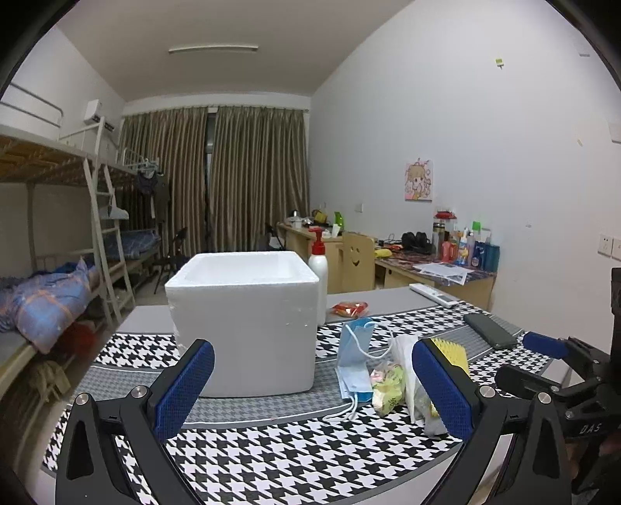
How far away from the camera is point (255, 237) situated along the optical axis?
379.3cm

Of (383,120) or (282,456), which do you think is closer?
(282,456)

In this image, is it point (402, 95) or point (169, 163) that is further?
point (169, 163)

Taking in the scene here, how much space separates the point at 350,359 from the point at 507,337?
36.9cm

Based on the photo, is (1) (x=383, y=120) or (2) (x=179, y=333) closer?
(2) (x=179, y=333)

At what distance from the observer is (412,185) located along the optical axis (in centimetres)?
163.0

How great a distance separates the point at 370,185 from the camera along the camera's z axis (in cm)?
217.8

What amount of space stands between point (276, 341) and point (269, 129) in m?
4.02

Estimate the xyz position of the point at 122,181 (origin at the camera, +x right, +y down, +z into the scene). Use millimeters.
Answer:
(-2462, -1157, 2226)

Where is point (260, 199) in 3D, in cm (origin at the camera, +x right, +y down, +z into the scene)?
(-82.8, -114.5, 368.5)

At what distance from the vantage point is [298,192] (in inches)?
150.70

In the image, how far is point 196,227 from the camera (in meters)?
3.43

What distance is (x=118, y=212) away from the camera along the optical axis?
1438 mm

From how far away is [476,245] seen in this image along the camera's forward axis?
1101 millimetres

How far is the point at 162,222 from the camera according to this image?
10.394 ft

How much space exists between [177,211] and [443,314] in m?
3.80

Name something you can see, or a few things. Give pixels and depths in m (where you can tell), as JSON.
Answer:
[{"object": "mask", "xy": [355, 357]}, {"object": "yellow net", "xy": [452, 350]}, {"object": "packet", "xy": [386, 385], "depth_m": 0.272}, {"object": "white foam box", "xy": [245, 321], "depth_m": 0.247}]

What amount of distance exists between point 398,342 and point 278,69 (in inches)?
149.79
